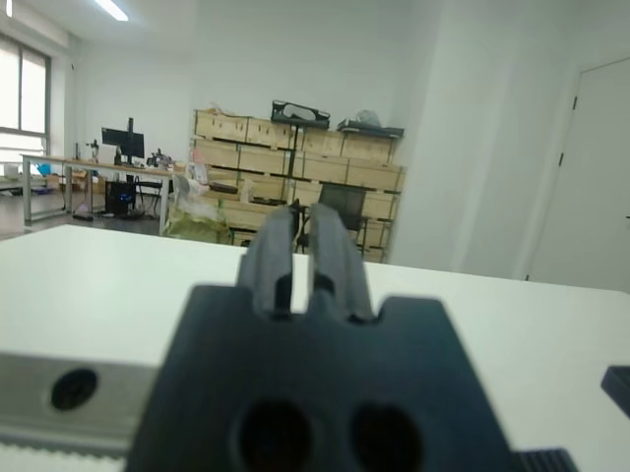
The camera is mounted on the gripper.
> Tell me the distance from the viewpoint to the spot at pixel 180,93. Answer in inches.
168.4
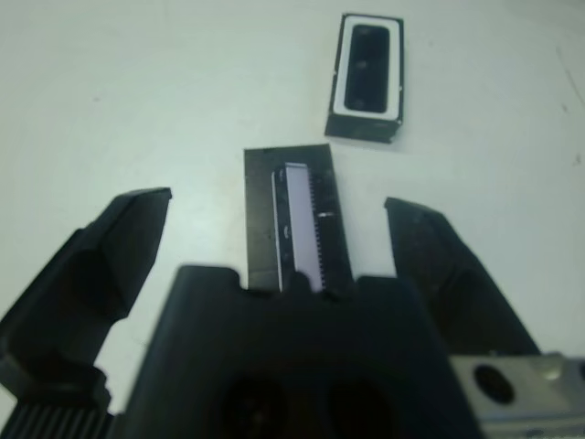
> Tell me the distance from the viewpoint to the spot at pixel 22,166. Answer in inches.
7.9
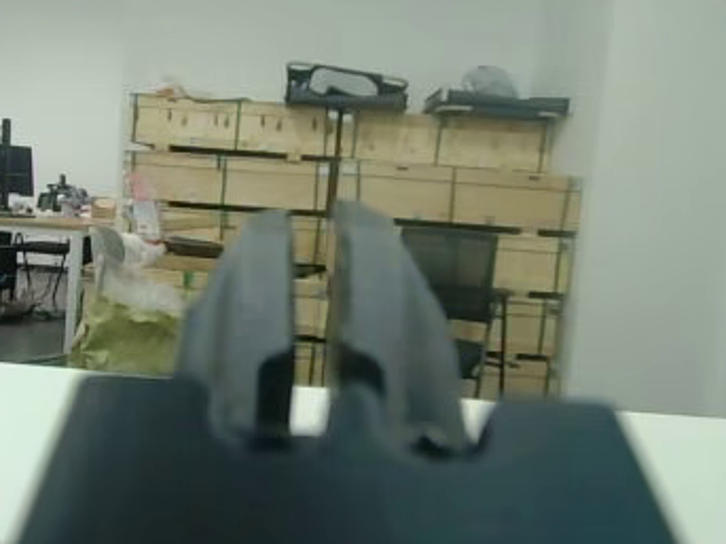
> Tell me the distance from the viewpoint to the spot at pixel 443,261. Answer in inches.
94.5
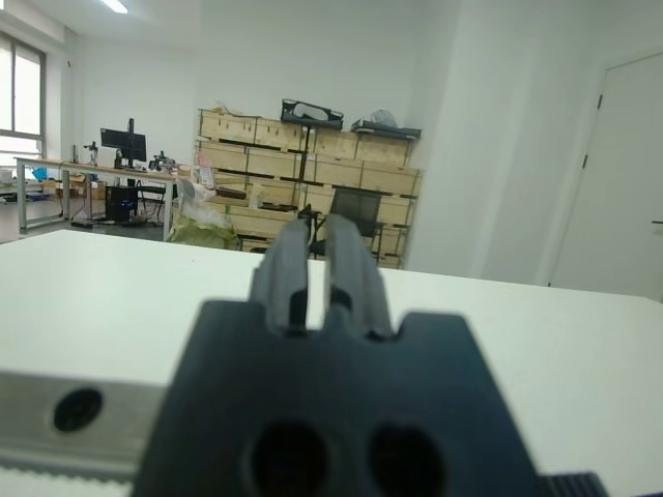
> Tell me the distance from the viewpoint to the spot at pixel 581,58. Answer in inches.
85.4
